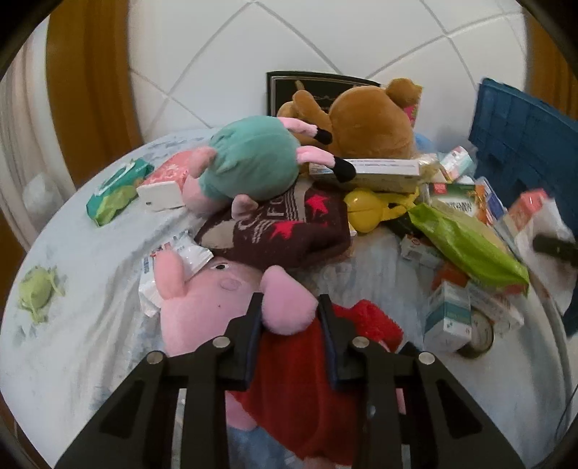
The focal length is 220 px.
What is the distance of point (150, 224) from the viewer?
0.919ft

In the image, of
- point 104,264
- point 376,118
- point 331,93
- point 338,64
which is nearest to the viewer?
point 376,118

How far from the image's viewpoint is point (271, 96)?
0.44 m

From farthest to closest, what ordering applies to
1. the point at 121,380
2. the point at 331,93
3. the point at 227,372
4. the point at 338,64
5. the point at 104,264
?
the point at 338,64 → the point at 331,93 → the point at 104,264 → the point at 121,380 → the point at 227,372

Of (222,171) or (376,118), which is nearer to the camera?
(222,171)

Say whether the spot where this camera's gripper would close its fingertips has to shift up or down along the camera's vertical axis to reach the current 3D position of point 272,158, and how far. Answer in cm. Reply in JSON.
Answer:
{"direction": "up", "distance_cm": 10.9}

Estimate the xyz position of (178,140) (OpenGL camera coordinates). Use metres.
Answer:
(-0.335, 0.316, -0.565)

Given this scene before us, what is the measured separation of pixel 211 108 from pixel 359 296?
2.324ft

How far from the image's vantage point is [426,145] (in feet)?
1.11

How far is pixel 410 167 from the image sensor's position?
19.1 centimetres

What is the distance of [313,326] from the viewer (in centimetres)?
10.1

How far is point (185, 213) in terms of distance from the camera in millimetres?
292

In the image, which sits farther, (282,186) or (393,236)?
(393,236)

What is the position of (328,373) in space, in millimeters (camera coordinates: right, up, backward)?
(16, -51, -76)

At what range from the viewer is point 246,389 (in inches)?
2.57

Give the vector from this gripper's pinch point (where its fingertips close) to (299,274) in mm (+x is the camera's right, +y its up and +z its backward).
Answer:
(12, 3, -105)

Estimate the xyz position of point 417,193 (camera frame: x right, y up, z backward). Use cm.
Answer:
(17.4, 6.9, -25.9)

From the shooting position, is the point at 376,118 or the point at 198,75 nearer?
the point at 376,118

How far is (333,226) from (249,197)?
8.8cm

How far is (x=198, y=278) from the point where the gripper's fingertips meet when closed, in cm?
6.5

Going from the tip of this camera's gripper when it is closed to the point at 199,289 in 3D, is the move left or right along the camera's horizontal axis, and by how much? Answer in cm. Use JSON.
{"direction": "left", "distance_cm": 5.8}

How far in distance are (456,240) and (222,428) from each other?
0.711 ft

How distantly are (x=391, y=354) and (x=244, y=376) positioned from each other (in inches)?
2.18

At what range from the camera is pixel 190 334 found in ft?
0.38

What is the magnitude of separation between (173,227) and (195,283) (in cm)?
17.2

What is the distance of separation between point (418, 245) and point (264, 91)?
2.014ft

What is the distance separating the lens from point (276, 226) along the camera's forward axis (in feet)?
0.47
